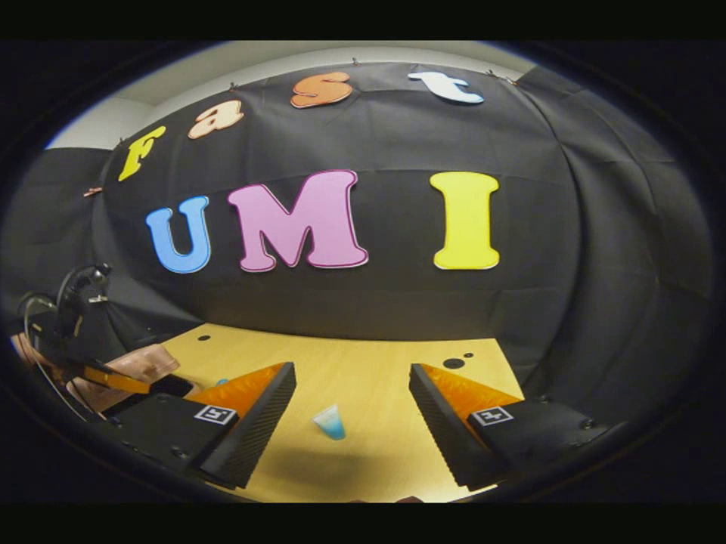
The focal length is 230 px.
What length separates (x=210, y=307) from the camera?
2.367 ft

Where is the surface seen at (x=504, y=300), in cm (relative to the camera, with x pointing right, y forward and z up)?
(40.3, 54.7, -8.0)

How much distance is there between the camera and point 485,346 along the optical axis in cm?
57.3

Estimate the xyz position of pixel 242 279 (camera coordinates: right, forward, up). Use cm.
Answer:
(-38.1, 65.4, -2.2)

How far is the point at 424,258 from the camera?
21.65 inches

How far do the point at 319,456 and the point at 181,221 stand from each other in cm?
88.4

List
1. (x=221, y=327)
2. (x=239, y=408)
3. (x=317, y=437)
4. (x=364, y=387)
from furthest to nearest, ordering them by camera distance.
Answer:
(x=221, y=327) → (x=364, y=387) → (x=317, y=437) → (x=239, y=408)

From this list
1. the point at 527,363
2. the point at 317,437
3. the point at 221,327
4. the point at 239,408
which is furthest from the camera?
the point at 221,327

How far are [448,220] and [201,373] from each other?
0.848 meters

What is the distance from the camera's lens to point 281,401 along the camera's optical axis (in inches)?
4.03

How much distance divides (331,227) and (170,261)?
664 millimetres

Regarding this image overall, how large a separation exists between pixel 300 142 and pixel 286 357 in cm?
70.2

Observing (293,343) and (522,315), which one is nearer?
(522,315)

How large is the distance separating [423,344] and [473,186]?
523 mm

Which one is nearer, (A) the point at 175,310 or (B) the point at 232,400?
(B) the point at 232,400

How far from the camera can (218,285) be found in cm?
67.8

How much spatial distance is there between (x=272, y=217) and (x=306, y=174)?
16.1cm

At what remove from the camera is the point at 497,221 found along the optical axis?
1.594ft

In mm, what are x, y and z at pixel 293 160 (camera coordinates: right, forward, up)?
(-176, 513, 340)

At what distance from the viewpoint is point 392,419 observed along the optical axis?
0.341m

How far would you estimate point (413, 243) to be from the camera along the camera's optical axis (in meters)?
0.543

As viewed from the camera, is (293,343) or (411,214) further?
(293,343)

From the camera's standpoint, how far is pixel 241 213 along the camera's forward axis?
57.8 centimetres
